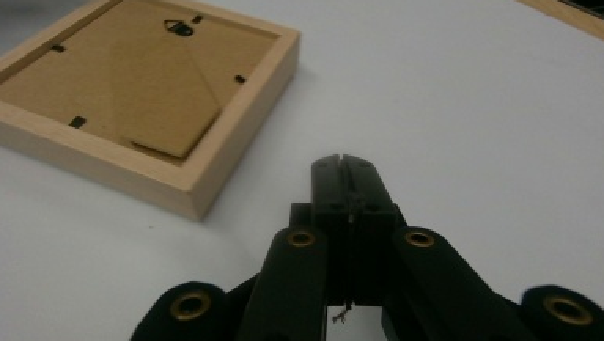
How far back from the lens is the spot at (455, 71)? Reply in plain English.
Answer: Depth: 23.9 cm.
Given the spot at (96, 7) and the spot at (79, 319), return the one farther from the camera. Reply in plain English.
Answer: The spot at (96, 7) is further.
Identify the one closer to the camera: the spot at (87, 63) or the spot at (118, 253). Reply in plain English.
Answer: The spot at (118, 253) is closer.
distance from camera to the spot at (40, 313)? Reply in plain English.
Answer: That's 12.7 cm.
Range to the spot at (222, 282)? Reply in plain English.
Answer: Close to 13.9 cm.
